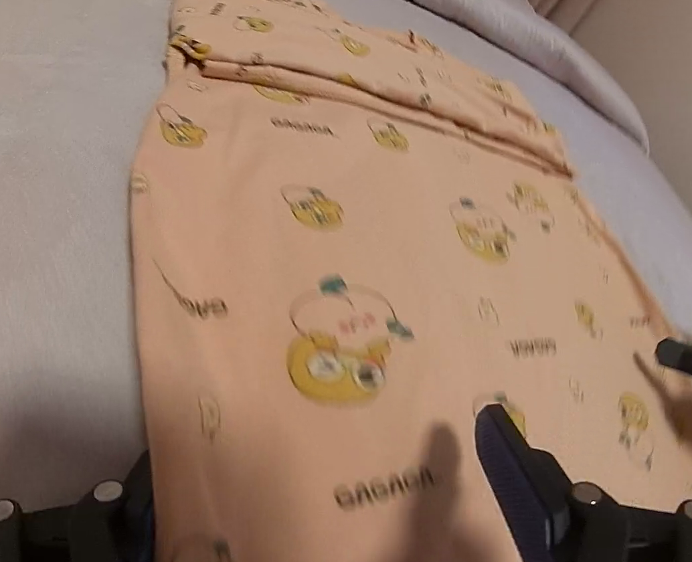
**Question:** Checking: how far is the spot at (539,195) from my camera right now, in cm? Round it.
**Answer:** 28 cm

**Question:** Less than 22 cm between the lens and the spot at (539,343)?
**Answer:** yes

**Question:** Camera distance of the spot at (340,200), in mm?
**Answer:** 181 mm

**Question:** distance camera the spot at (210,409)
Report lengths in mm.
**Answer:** 104 mm

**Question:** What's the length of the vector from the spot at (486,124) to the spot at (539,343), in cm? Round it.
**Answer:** 20 cm

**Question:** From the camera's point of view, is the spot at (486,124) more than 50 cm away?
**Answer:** no

